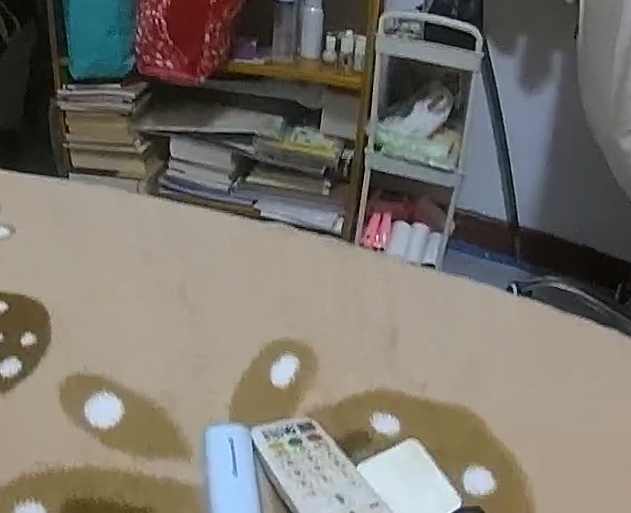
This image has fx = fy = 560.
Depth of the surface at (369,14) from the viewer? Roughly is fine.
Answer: I'd say 97 centimetres.
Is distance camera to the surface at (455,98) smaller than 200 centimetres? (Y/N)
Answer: Y
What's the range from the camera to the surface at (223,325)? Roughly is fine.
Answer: I'd say 40 centimetres.
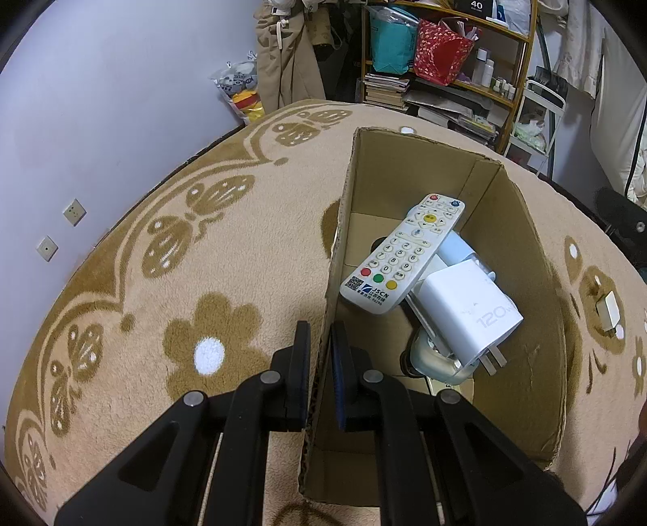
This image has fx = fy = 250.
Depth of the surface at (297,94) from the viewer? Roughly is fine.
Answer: I'd say 95 centimetres.
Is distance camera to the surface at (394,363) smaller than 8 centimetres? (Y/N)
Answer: N
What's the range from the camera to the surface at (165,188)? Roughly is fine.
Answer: I'd say 35 centimetres.
